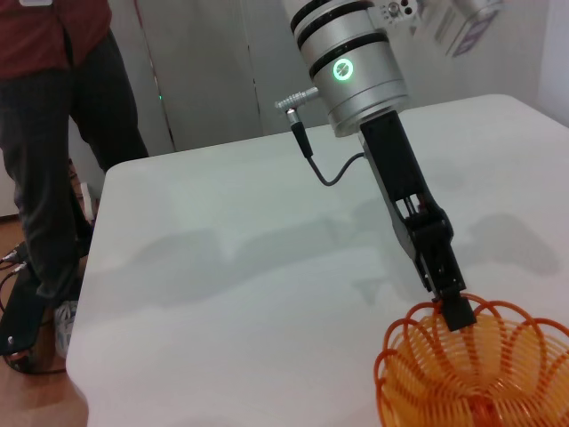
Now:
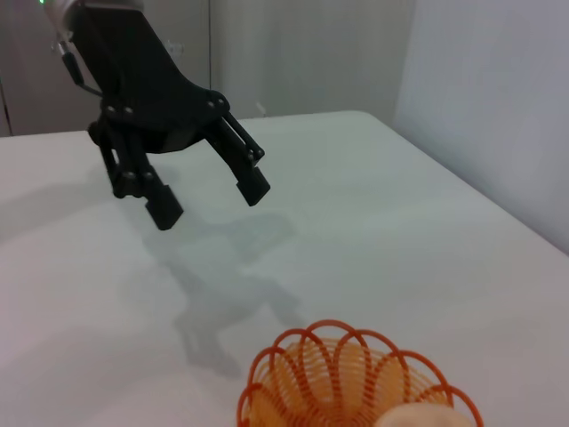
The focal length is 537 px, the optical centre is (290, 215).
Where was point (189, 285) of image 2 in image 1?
[332, 270]
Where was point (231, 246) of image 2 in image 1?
[369, 235]
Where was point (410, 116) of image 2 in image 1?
[554, 95]
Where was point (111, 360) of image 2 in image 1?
[269, 333]
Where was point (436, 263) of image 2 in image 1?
out of view
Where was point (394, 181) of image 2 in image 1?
[537, 162]
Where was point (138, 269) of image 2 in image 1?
[287, 257]
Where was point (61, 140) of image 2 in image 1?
[218, 152]
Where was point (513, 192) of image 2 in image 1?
out of view
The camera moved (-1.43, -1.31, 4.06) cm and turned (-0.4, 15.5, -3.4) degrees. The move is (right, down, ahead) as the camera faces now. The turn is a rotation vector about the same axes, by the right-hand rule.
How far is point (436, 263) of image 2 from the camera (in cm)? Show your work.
Match in image 1: out of view, so can't triangulate
Estimated depth ≈ 53.6 cm
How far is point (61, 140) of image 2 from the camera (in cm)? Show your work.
Match in image 1: (218, 152)
Lens distortion: small
Without the rotation = (218, 152) rotated by (0.4, -15.5, 3.4) degrees = (65, 134)
Parallax in y = 134 - 140 = -6 px, too small to triangulate
Estimated depth ≈ 68.2 cm
